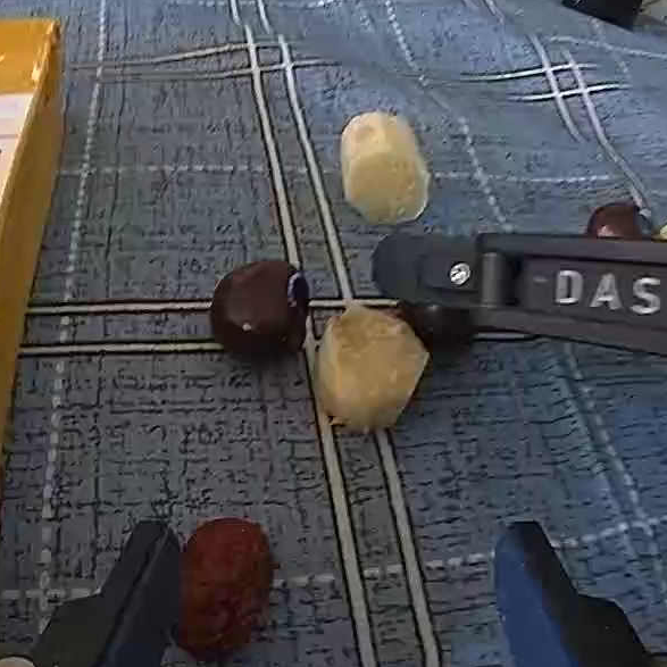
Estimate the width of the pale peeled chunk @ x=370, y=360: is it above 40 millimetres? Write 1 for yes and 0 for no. 0
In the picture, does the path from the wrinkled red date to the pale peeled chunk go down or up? Up
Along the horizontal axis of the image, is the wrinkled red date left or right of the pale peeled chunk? Left
